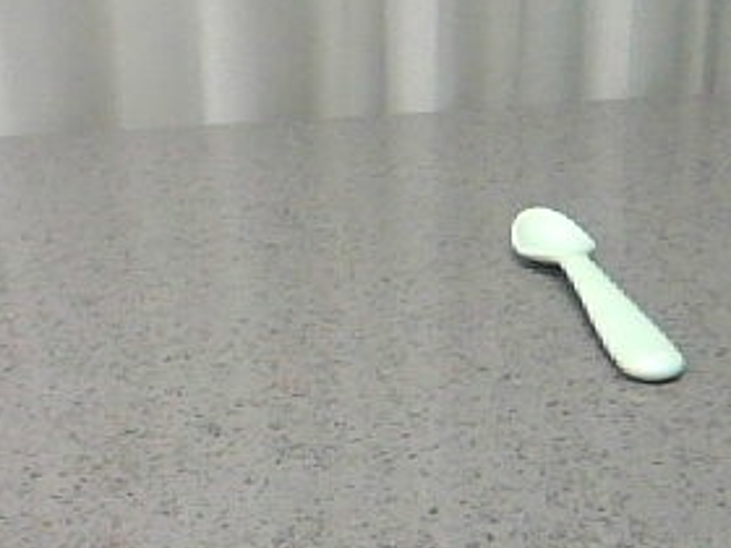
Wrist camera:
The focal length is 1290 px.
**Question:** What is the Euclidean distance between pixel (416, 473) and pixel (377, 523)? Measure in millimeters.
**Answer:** 31mm

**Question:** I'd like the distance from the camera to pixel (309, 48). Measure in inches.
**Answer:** 33.8in

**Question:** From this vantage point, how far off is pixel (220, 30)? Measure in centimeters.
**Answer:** 81.6cm

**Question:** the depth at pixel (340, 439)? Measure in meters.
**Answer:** 0.412m

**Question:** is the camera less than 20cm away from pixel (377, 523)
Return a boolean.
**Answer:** False

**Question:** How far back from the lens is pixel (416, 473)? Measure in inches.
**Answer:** 15.4in

